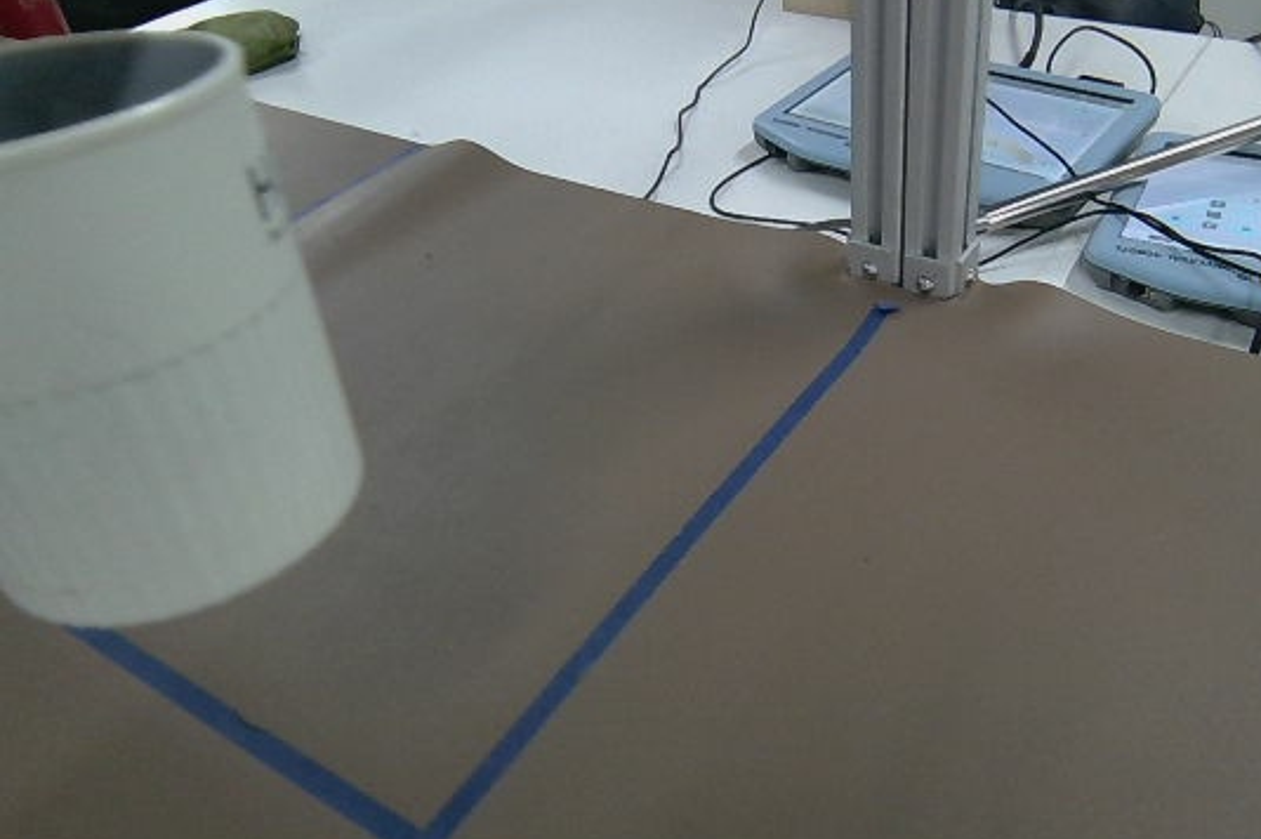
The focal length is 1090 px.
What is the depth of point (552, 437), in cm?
52.7
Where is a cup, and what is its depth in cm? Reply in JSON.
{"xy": [180, 456], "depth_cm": 24.6}
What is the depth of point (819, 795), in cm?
36.9
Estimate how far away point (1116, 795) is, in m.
0.363
